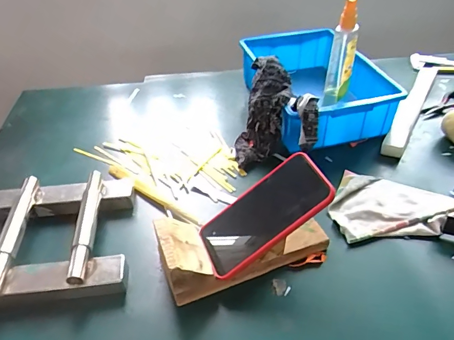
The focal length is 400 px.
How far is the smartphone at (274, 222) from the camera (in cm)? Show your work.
Opposite edges: (209, 259), (322, 172)
Real span across the line of sight ~ 16.7 cm
Span in pixels = sqrt((322 - 209)**2 + (259 - 172)**2) = 143 px
Depth = focal length * real span / span in pixels = 400 * 16.7 / 143 = 46.7 cm
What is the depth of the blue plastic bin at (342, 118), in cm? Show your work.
Opposite edges: (248, 90), (406, 91)
Real span across the line of sight ~ 29.3 cm
Span in pixels = sqrt((406 - 248)**2 + (91 - 90)**2) = 158 px
Depth = focal length * real span / span in pixels = 400 * 29.3 / 158 = 74.2 cm
